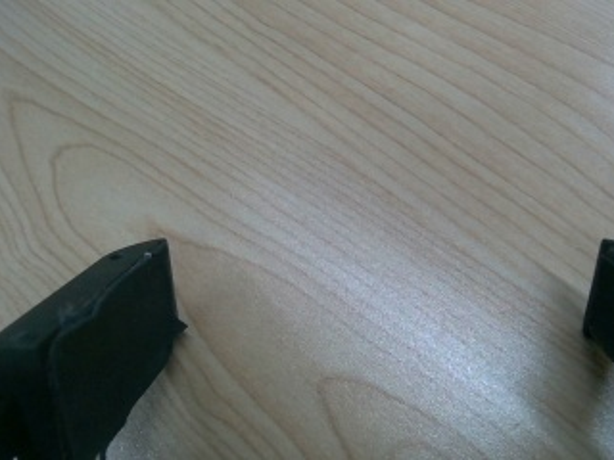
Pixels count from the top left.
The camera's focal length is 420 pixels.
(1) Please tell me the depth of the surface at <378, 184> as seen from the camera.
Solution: About 112 mm
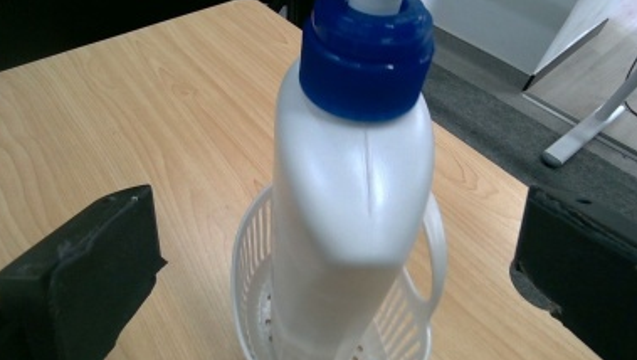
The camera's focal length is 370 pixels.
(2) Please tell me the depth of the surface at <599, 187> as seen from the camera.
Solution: About 1210 mm
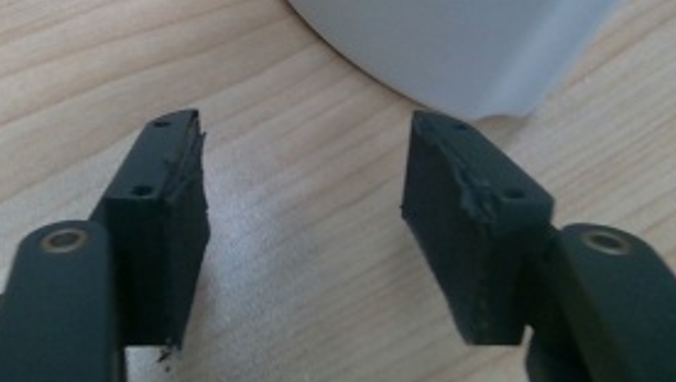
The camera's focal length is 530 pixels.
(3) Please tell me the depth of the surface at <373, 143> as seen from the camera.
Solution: About 144 mm
